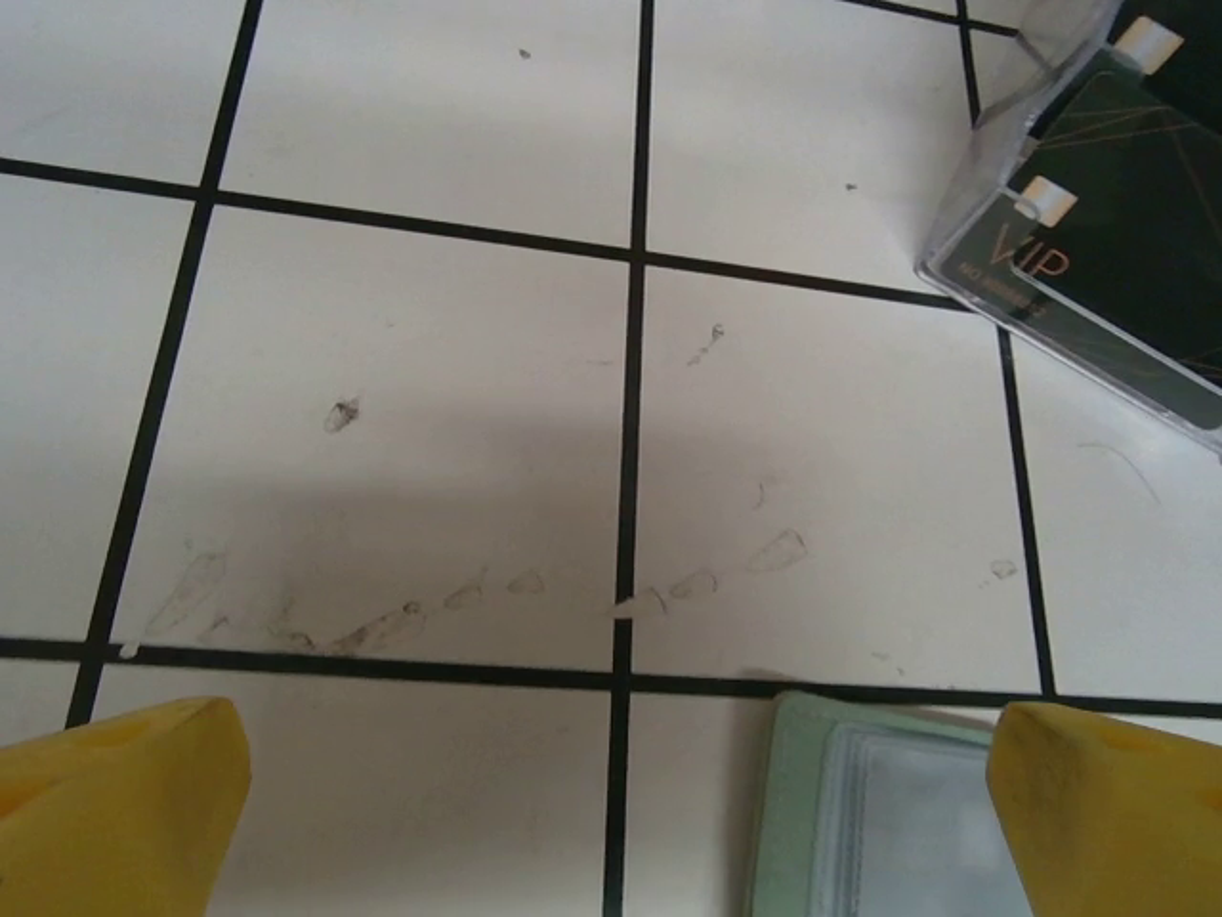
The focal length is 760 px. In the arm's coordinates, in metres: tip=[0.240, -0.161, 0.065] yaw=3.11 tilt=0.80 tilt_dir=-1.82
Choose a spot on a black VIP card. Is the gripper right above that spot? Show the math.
Black VIP card: at (1138, 239)
Where the gripper would land: (550, 726)
Offset right in the picture ≈ 0.133 m
Offset up in the picture ≈ 0.108 m
Picture right, in the arm's axes = (cos(yaw), sin(yaw)) = (cos(3.11), sin(3.11)) = (-1.000, 0.032)
Picture up, in the arm's axes = (-sin(yaw), cos(yaw)) = (-0.032, -1.000)
Move = offset right × picture right + offset up × picture up = 0.133 × (-1.000, 0.032) + 0.108 × (-0.032, -1.000) = (-0.136, -0.104) m
Target = tip + move = (0.240, -0.161) + (-0.136, -0.104) = (0.104, -0.265) m
Length of the move = √((-0.136)² + (-0.104)²) = 0.171 m
Lined up (within 0.02 m)? 0.171 ≥ 0.02, so no
